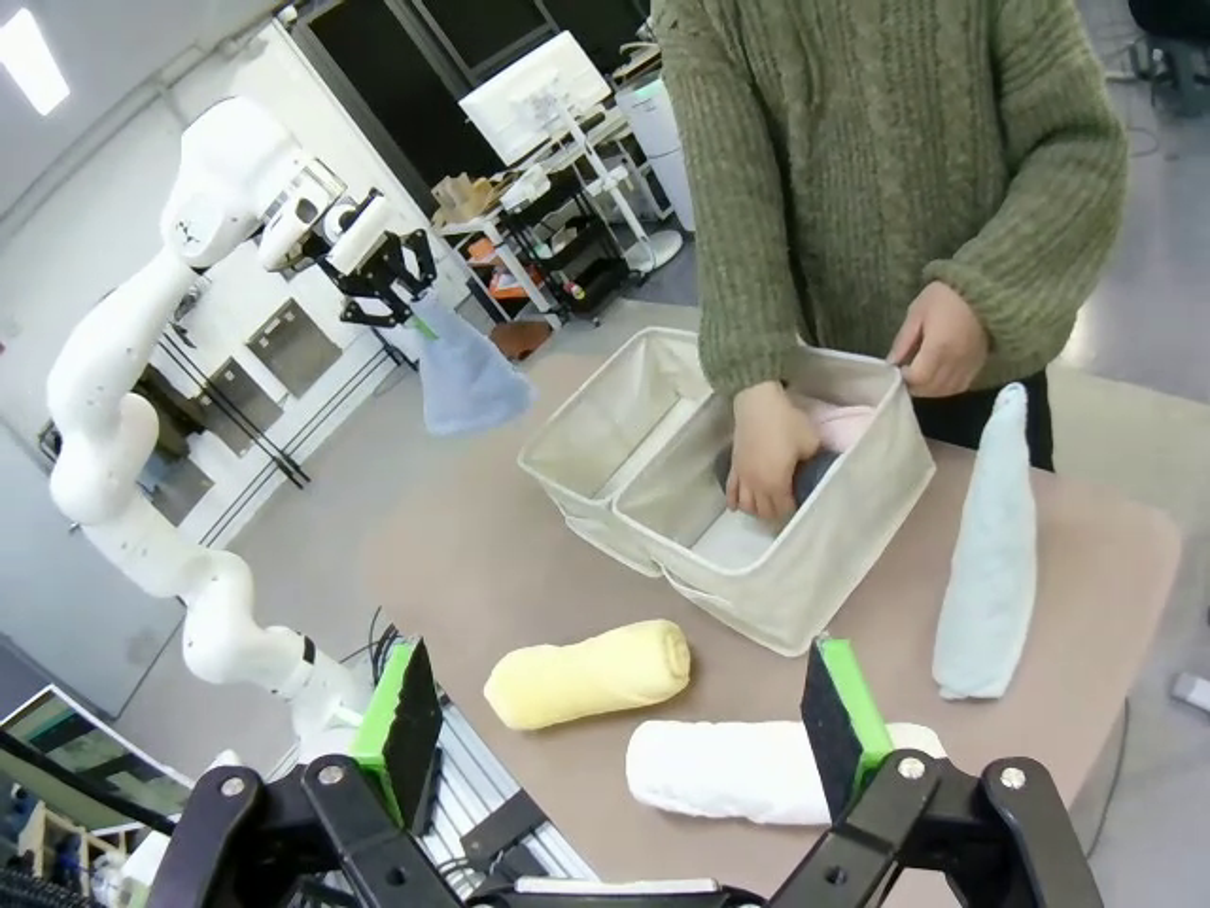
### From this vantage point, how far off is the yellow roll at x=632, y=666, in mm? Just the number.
668

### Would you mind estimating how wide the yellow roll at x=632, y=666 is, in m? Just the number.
0.078

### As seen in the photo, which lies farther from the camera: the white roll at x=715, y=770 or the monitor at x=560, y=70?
monitor

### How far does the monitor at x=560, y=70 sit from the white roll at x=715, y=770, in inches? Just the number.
142.7

